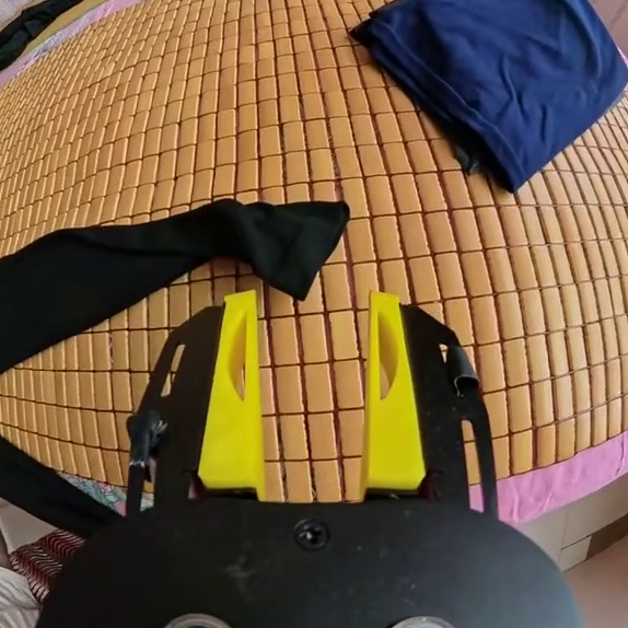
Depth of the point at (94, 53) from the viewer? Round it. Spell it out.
thirty-eight centimetres
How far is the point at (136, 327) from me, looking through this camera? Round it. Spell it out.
twenty-nine centimetres
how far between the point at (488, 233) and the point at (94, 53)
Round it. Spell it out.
seventy-eight centimetres
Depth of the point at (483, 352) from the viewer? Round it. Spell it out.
twenty-five centimetres
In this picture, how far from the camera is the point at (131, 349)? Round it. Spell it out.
twenty-nine centimetres
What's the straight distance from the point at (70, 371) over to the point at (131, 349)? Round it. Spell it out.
eleven centimetres
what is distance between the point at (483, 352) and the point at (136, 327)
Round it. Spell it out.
thirty-four centimetres
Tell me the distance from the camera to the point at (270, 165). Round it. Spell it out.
thirty centimetres
